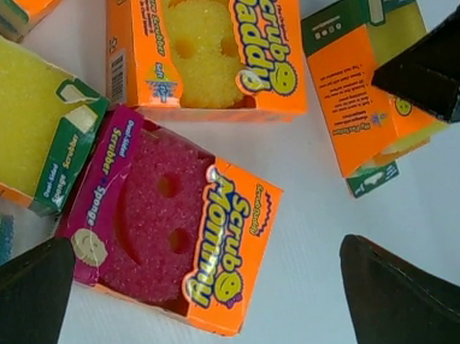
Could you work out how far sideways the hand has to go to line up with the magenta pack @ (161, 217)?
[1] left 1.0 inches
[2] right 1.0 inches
1
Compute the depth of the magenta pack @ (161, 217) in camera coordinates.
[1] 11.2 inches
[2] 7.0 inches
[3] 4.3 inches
1
